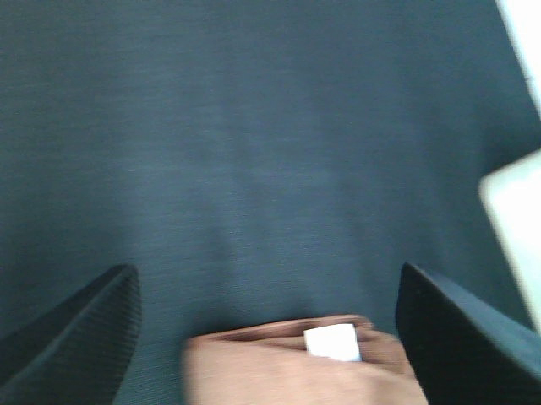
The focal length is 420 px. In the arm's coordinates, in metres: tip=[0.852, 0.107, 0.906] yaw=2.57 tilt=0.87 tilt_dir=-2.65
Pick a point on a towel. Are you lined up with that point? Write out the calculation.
Towel: at (279, 375)
Where the gripper would land, going straight down: (122, 321)
Gap right in the picture ≈ 0.113 m
Gap up in the picture ≈ -0.032 m
Picture right, in the arm's axes = (cos(yaw), sin(yaw)) = (cos(2.57), sin(2.57)) = (-0.841, 0.541)
Picture up, in the arm's axes = (-sin(yaw), cos(yaw)) = (-0.541, -0.841)
Move = gap right × picture right + gap up × picture up = 0.113 × (-0.841, 0.541) + (-0.032) × (-0.541, -0.841) = (-0.078, 0.088) m
Goal = tip + move = (0.852, 0.107) + (-0.078, 0.088) = (0.774, 0.195) m
Distance to move = √((-0.078)² + 0.088²) = 0.118 m
Lined up (within 0.02 m)? 0.118 ≥ 0.02, so no
